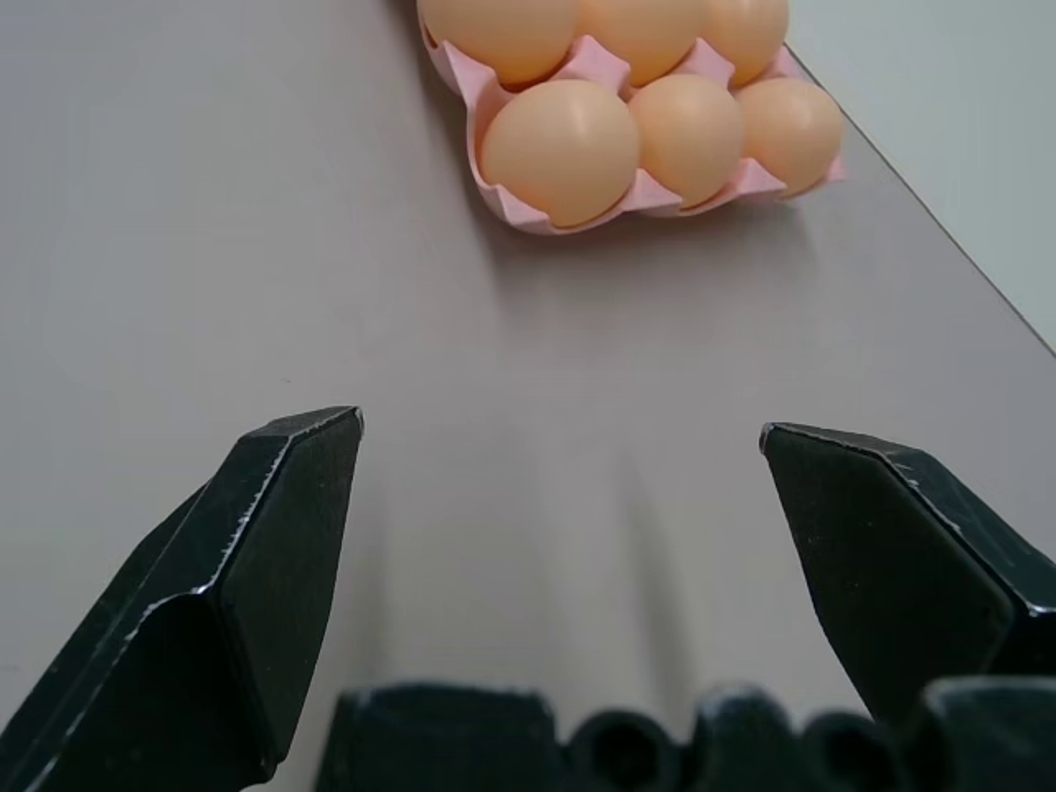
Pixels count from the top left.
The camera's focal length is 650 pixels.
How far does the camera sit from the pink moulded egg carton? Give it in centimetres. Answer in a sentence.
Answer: The picture puts the pink moulded egg carton at a depth of 17.8 cm.
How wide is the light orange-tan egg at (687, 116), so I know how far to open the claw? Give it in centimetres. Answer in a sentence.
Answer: To grasp the light orange-tan egg at (687, 116), the gripper must open about 3.8 cm.
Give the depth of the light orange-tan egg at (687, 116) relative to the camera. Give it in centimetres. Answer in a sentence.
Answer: Measured from the camera, the light orange-tan egg at (687, 116) is 18.7 cm away.
